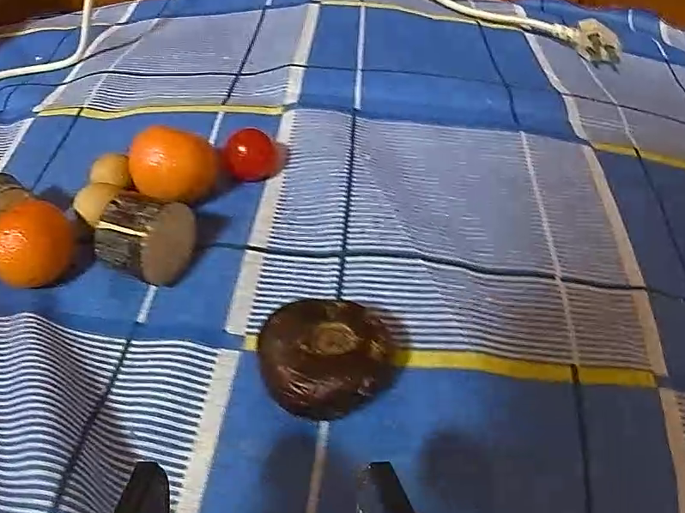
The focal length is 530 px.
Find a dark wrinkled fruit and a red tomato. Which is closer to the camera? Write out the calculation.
Dark wrinkled fruit: at (324, 352), depth ≈ 16.5 cm
Red tomato: at (252, 154), depth ≈ 23.8 cm
Comparison: 16.5 < 23.8
Closer: dark wrinkled fruit
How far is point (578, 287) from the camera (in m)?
0.193
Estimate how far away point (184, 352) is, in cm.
19.5
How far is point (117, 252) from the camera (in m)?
0.198
